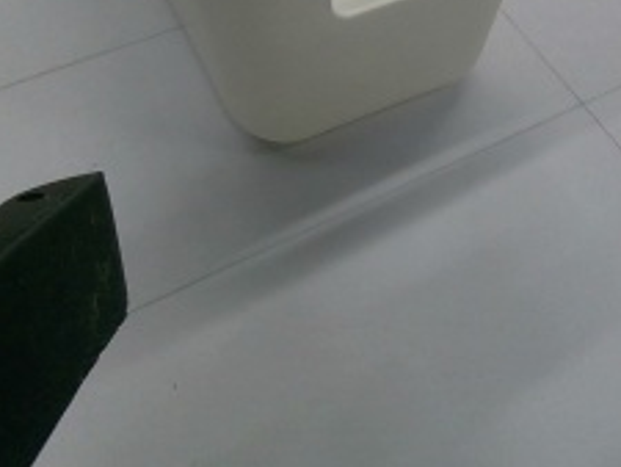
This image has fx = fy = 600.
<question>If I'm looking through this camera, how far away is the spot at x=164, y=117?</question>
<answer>Around 20.0 cm</answer>
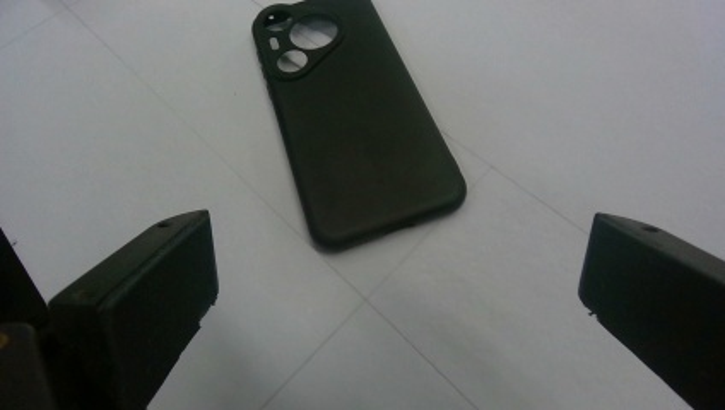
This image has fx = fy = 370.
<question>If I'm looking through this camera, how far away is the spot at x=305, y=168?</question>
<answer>Around 18.9 cm</answer>
